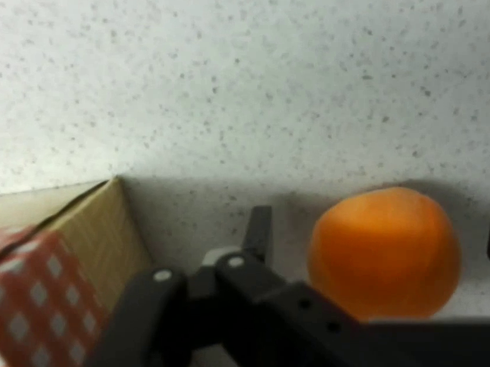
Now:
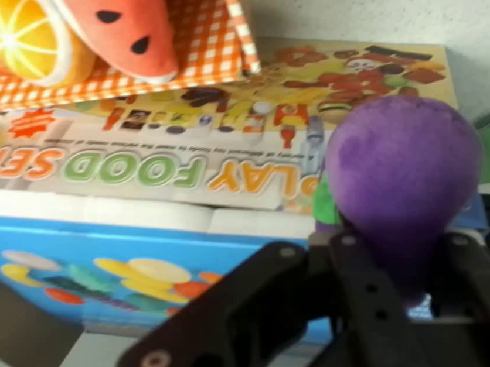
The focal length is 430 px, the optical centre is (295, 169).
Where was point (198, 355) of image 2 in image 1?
on the gripper
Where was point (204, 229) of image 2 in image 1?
out of view
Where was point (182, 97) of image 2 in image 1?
out of view
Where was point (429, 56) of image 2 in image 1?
out of view
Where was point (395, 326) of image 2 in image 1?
on the gripper
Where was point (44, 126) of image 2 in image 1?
out of view
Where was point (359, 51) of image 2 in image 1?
out of view
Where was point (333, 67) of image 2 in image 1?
out of view
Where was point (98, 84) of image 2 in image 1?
out of view
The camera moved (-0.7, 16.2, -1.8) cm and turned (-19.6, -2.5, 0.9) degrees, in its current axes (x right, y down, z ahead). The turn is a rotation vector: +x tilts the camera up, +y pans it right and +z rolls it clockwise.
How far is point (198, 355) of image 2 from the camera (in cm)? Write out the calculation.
Same point in image 1: it moves with the camera, so can't triangulate
Estimated depth: about 8.5 cm
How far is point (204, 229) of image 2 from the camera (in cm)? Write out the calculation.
Same point in image 1: out of view, so can't triangulate
Estimated depth: about 20.3 cm
